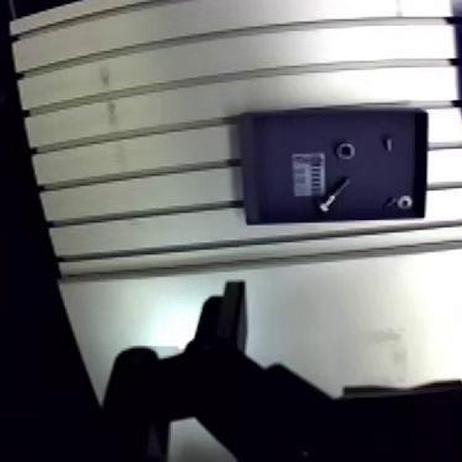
Give your best guess for how wide the black tray is.
=> Around 131 mm.
please estimate depth for the white label
=> Around 541 mm.
Estimate the white label's real width, not how big it looks in the image.
=> Around 37 mm.
Can you estimate how long the black tray is?
=> Around 212 mm.
the depth at the small silver bolt?
=> Around 543 mm.
For the log: distance between the round nut at pixel (347, 149) and the small silver bolt at pixel (334, 197)?
=> Around 57 mm.
